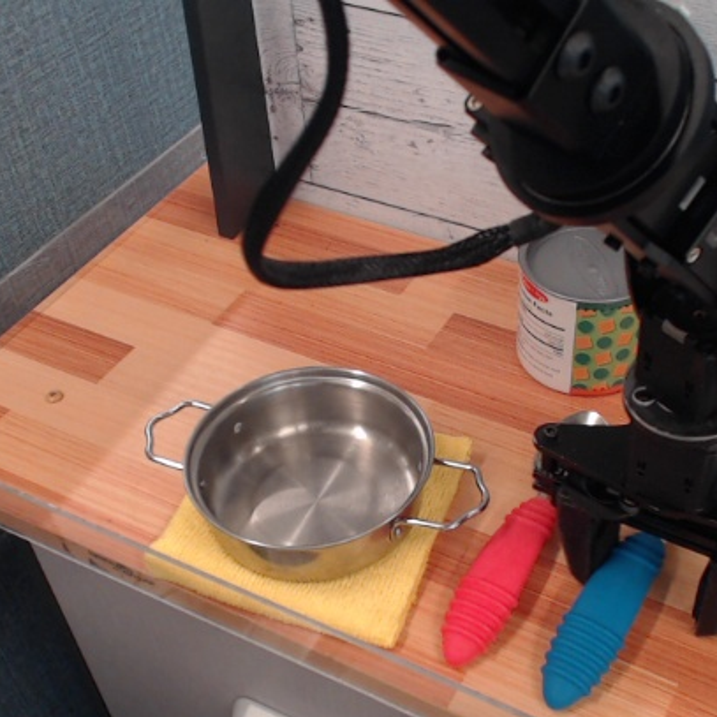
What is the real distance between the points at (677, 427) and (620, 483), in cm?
4.9
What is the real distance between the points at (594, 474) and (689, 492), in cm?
3.6
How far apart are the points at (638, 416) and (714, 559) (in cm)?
7.4
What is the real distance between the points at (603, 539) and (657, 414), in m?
0.095
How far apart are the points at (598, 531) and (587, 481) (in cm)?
2.3
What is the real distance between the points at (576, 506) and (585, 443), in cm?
2.3
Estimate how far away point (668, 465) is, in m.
0.348
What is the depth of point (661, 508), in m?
0.362
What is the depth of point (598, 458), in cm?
37.8
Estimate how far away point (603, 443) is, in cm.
38.2
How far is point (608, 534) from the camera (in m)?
0.418
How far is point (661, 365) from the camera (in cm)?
32.2
